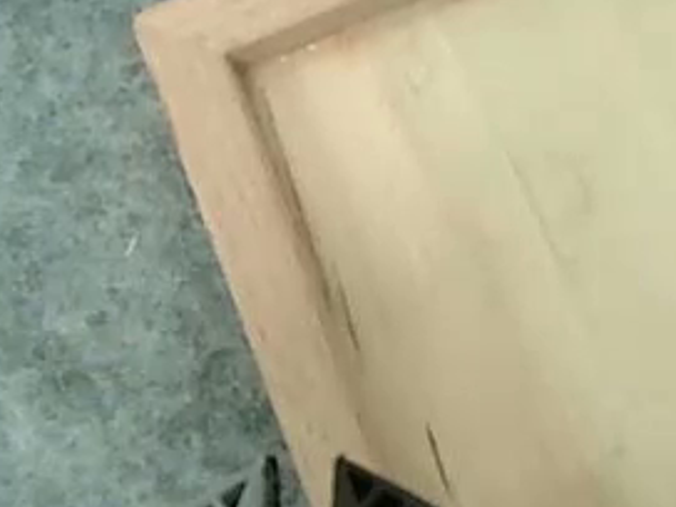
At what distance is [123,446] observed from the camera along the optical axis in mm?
153

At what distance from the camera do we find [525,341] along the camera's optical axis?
144mm

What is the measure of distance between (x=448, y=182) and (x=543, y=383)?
29mm

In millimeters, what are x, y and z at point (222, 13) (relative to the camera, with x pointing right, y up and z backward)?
(-15, 31, -151)

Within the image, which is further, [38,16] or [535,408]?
[38,16]

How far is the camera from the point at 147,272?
0.156 meters

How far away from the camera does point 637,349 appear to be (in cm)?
14.2

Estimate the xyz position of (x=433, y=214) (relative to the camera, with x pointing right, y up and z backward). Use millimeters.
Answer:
(13, 5, -148)

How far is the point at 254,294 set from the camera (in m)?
0.145

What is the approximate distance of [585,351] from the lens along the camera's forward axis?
14.3 cm

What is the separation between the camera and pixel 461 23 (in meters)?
0.152

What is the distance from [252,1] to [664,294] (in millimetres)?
66

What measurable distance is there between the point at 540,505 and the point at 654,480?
0.049ft

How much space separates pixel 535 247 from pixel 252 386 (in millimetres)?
42

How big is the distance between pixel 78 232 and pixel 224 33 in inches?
1.36

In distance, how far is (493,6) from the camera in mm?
151

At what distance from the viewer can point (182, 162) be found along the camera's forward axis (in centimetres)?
14.9

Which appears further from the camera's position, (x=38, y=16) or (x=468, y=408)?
(x=38, y=16)

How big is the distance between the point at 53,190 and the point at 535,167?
0.219 ft

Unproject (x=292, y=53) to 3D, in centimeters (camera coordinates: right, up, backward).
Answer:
(-0.6, 2.7, -15.4)
